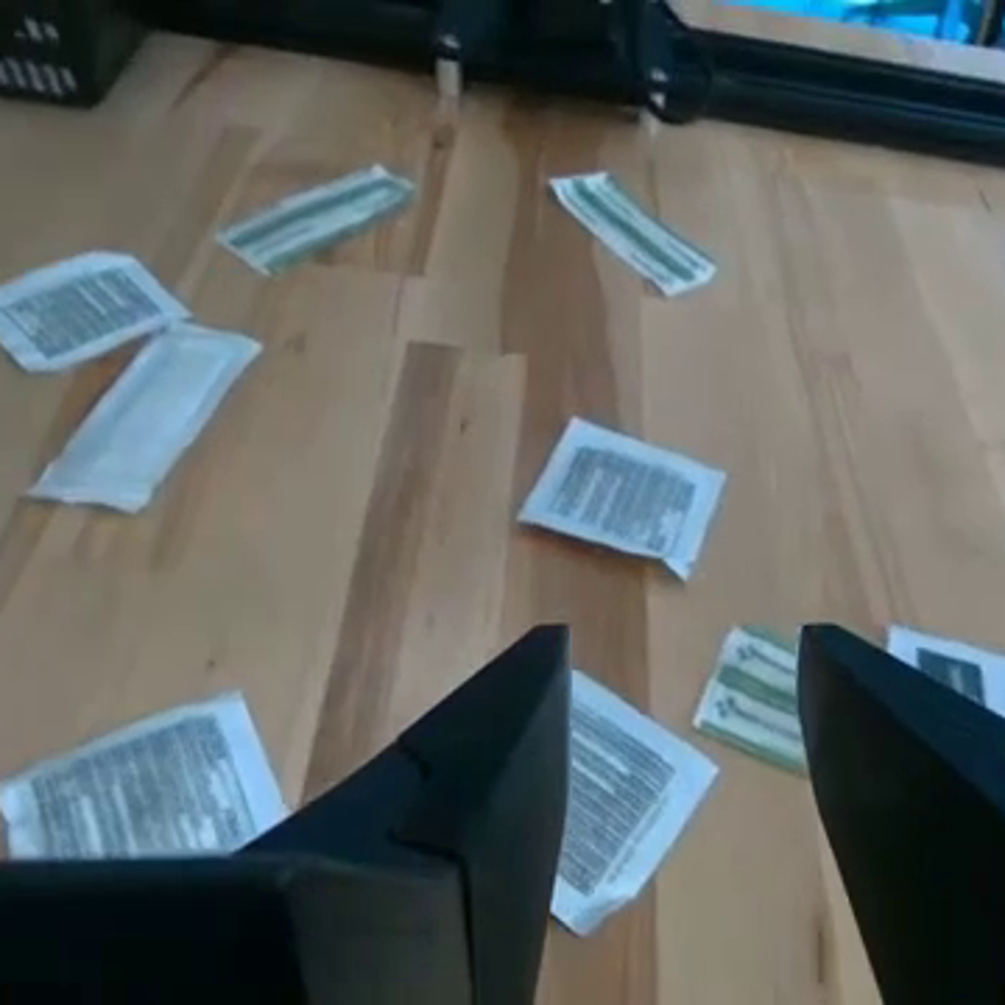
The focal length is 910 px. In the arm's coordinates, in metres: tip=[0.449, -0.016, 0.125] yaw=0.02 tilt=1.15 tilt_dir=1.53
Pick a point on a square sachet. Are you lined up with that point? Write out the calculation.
Square sachet: at (601, 788)
Spot straight below the gripper: (575, 1001)
Error right in the picture ≈ 0.004 m
Error up in the picture ≈ 0.050 m
Picture right, in the arm's axes = (cos(yaw), sin(yaw)) = (cos(0.02), sin(0.02)) = (1.000, 0.020)
Picture up, in the arm's axes = (-sin(yaw), cos(yaw)) = (-0.020, 1.000)
Move = error right · picture right + error up · picture up = 0.004 · (1.000, 0.020) + 0.050 · (-0.020, 1.000) = (0.003, 0.050) m
New position = tip + move = (0.449, -0.016) + (0.003, 0.050) = (0.452, 0.034) m
Distance to move = √(0.003² + 0.050²) = 0.050 m
Lined up (within 0.02 m)? 0.050 ≥ 0.02, so no
